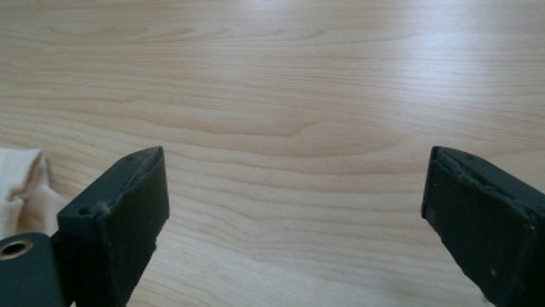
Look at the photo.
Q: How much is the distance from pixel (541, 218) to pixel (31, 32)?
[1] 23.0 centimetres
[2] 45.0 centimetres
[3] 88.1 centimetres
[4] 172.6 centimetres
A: [2] 45.0 centimetres
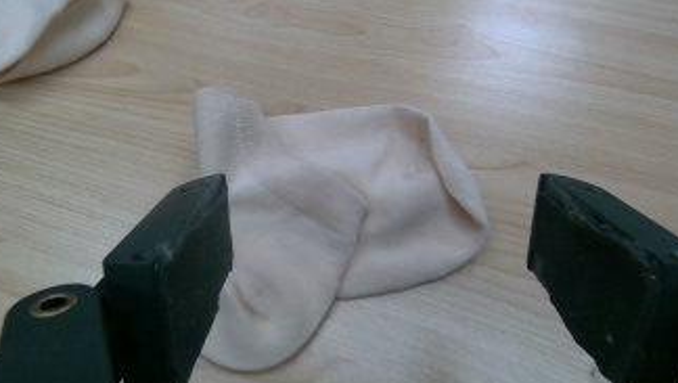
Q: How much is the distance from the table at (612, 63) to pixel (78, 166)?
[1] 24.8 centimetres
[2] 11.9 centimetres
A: [1] 24.8 centimetres
